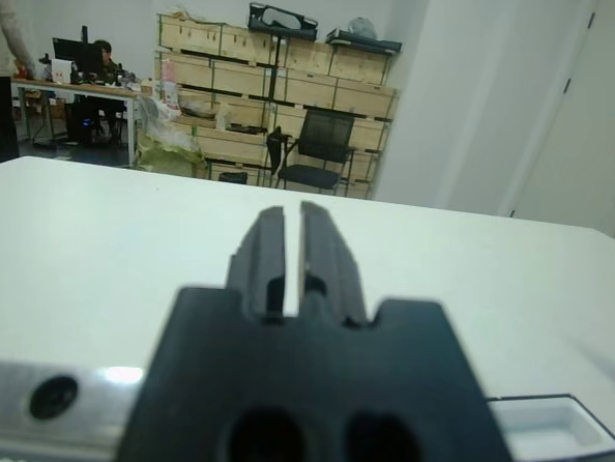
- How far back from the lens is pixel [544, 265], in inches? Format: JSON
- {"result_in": 21.5}
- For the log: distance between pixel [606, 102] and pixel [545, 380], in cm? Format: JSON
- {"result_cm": 269.0}
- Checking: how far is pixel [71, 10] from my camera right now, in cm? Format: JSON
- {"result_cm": 296.2}
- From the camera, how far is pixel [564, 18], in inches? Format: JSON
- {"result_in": 90.9}
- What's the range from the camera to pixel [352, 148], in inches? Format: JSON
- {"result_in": 106.5}
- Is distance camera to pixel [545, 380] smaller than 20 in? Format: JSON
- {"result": true}
